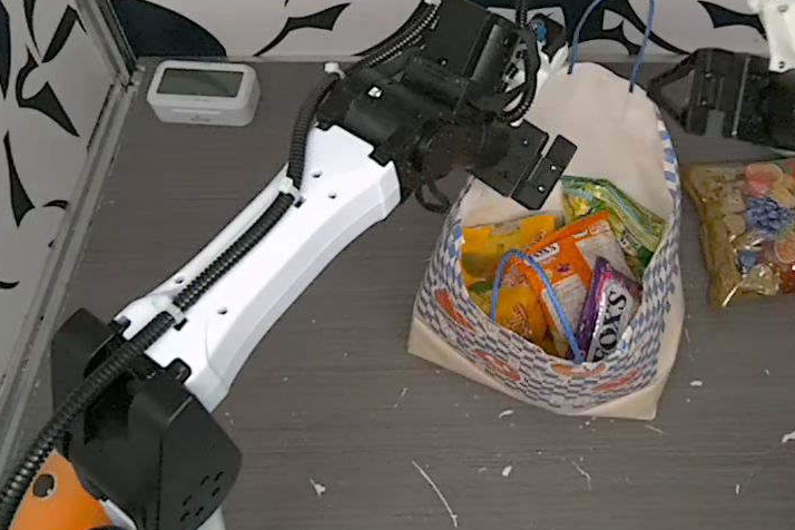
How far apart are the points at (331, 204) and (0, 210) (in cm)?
66.8
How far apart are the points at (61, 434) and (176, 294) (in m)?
0.118
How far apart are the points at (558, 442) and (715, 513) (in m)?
0.169
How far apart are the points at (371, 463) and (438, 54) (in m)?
0.490
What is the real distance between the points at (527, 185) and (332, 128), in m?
0.230
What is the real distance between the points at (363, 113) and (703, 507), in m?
0.564
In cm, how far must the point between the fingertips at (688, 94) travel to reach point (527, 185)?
16.2
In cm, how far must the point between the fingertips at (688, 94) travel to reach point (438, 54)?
24.8
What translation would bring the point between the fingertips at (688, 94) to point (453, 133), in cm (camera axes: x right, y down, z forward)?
-19.8, 3.7, -15.4
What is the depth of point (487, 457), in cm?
87.4
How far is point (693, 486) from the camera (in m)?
0.856
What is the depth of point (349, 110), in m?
0.557
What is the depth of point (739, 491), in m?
0.853
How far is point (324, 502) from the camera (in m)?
0.846
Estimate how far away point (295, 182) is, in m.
0.512
